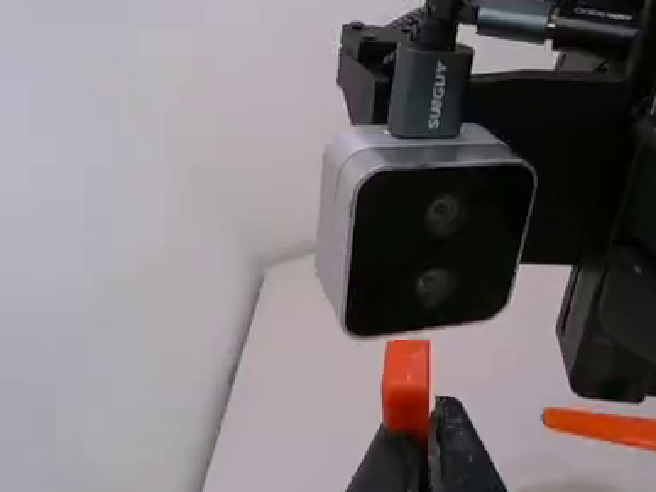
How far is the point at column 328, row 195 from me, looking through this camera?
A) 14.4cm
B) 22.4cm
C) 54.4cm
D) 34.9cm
A)

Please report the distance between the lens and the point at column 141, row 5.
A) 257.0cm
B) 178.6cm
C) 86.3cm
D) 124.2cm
C)

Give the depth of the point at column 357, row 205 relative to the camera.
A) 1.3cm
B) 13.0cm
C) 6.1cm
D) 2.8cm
B)

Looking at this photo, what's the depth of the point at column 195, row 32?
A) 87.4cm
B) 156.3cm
A)

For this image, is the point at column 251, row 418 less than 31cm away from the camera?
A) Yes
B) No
B)

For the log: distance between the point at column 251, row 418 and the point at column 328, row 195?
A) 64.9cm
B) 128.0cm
A)

